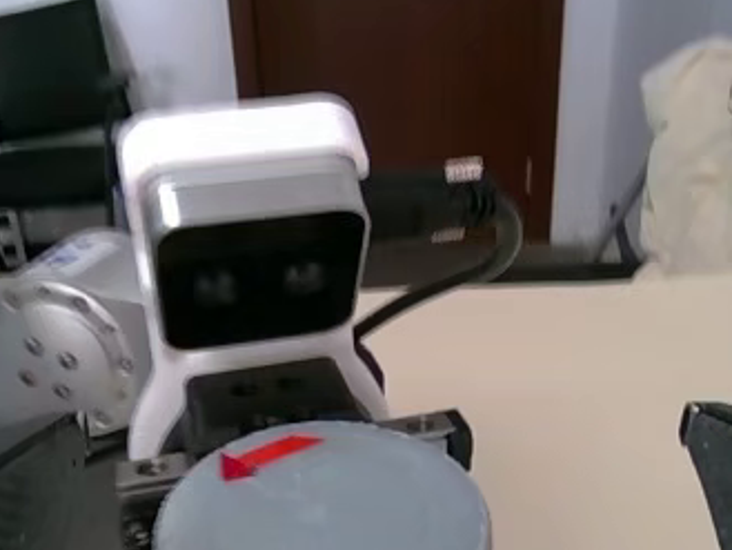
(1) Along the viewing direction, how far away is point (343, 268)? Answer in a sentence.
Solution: It's about 7.2 inches away.
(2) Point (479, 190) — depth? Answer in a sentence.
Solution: Its depth is about 8.2 inches.
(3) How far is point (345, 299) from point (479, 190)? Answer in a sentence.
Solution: It comes to 1.7 inches.
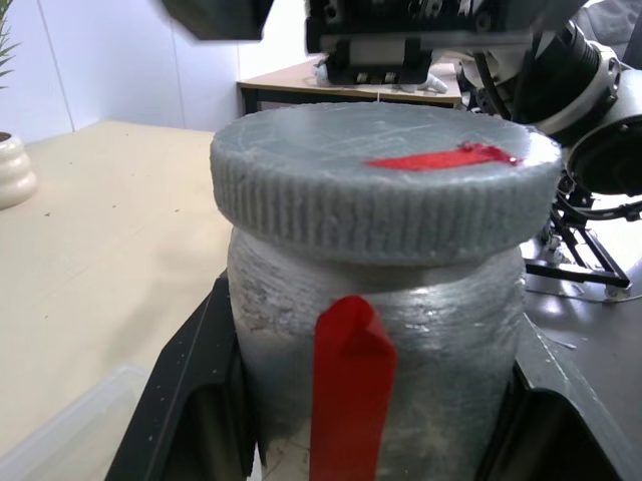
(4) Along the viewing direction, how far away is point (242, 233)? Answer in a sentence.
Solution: It's about 2.4 inches away.
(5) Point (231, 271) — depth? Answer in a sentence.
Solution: Its depth is about 2.5 inches.
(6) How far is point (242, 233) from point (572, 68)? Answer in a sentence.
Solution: It comes to 10.1 inches.
